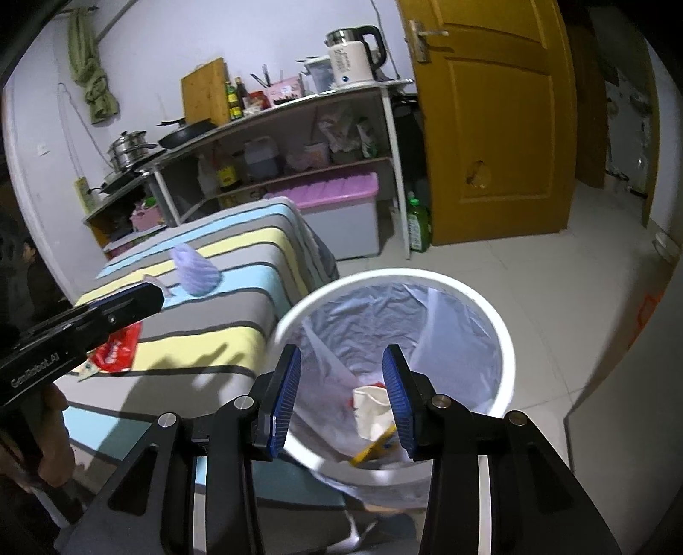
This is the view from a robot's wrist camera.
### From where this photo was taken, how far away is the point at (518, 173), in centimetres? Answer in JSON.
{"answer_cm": 87.2}

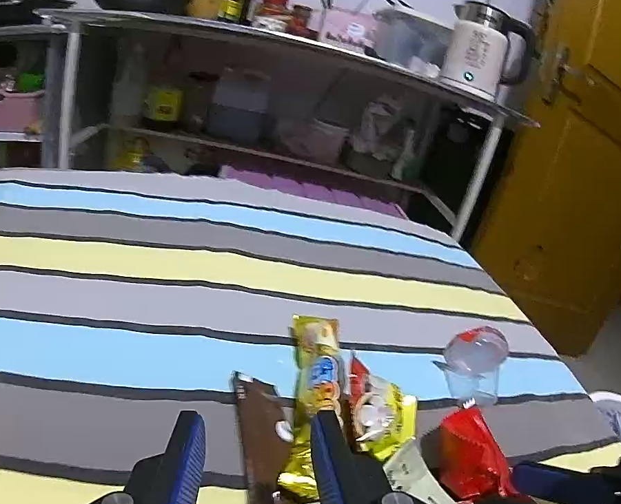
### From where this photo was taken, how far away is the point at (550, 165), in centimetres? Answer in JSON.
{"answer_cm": 107.9}

